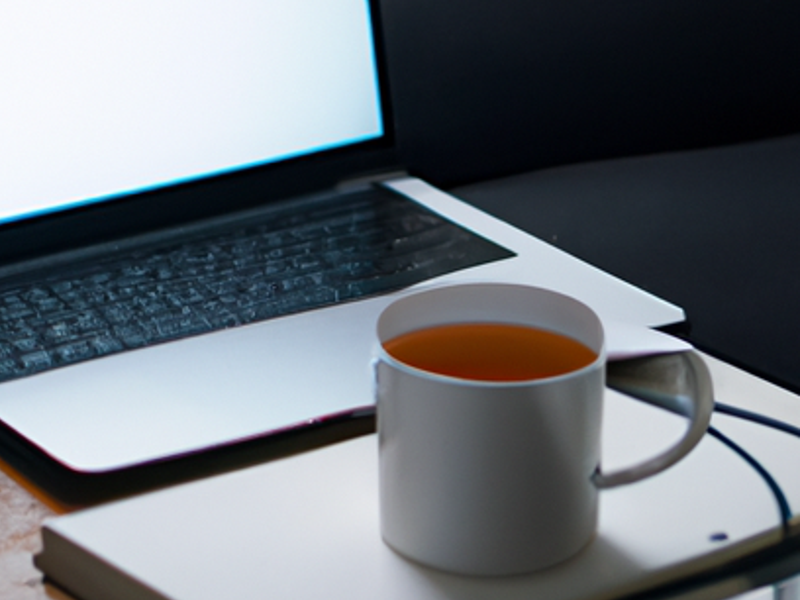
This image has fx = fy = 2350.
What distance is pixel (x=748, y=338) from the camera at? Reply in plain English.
It's 1097 mm away.
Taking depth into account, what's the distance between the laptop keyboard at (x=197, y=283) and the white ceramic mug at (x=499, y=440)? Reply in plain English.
I'd say 272 mm.
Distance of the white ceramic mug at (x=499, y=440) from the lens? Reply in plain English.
That's 786 mm.
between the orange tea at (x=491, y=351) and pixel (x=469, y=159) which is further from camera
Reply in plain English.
My answer is pixel (x=469, y=159).
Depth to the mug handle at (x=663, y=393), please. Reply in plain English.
919 mm, roughly.
